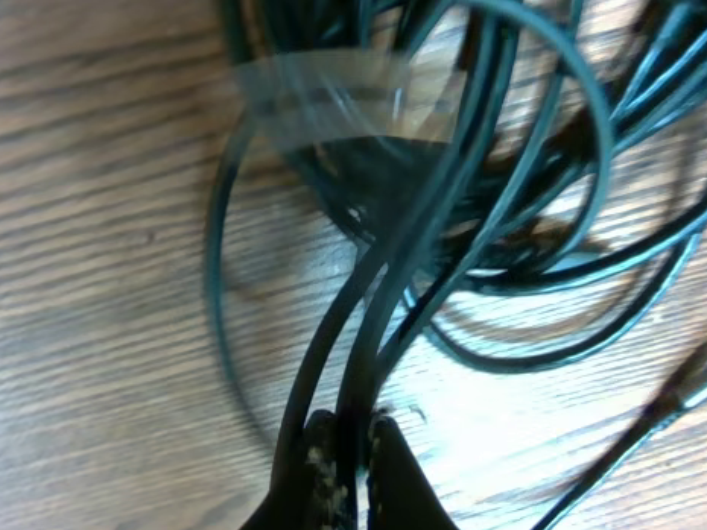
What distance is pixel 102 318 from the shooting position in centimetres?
13.4

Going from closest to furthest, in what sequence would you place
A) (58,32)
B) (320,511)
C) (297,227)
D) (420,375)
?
(320,511), (58,32), (297,227), (420,375)

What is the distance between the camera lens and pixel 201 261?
0.415ft

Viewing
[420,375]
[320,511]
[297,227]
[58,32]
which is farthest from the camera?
[420,375]

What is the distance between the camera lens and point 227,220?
121 mm

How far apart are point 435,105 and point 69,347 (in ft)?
0.38

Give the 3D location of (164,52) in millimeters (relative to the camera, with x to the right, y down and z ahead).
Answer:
(-38, -43, 100)

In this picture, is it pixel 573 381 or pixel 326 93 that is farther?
pixel 573 381

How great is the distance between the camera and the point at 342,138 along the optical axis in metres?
0.11

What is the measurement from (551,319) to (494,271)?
0.092ft

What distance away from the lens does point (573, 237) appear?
12.5 centimetres

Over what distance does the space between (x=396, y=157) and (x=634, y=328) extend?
0.315ft

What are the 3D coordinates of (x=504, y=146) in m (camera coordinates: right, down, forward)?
(0.035, -0.028, 0.114)

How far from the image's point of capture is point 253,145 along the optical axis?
0.364 ft

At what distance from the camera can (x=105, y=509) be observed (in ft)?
0.59

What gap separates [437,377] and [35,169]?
4.73 inches

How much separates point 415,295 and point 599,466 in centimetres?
12.0

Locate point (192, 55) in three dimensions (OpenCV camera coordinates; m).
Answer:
(-0.033, -0.043, 0.100)

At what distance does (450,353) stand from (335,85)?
8.3cm

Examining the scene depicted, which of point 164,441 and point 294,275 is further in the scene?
point 164,441

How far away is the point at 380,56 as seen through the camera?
10.1 centimetres

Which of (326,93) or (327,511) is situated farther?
(326,93)

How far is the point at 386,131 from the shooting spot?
0.353ft
